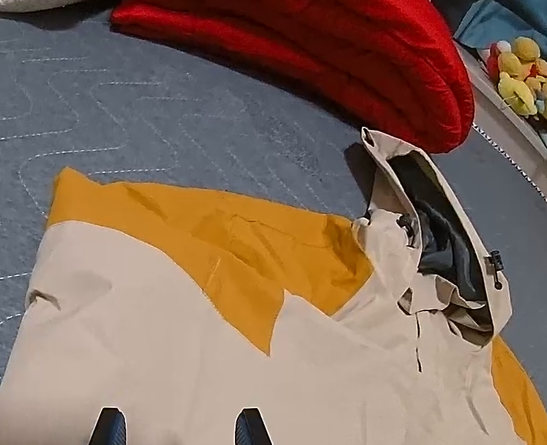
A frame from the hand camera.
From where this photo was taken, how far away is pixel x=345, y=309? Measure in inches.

12.8 in

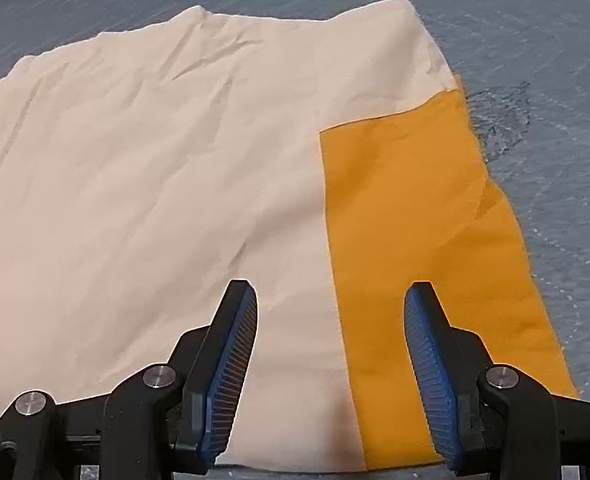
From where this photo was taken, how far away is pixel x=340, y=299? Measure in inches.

10.0 in

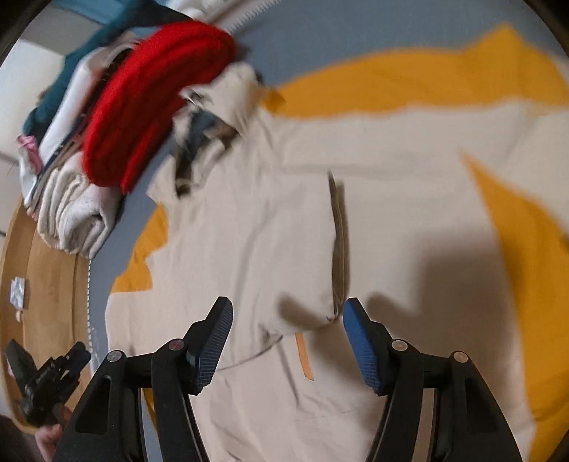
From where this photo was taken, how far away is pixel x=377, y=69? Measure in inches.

7.3 in

